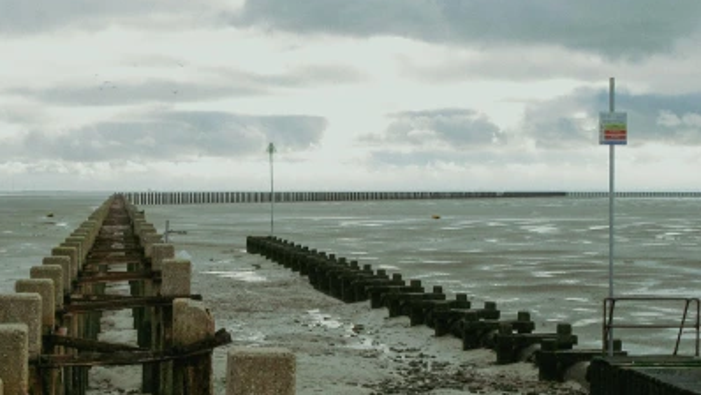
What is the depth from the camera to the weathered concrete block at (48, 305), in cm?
926.6
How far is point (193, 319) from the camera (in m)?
8.250
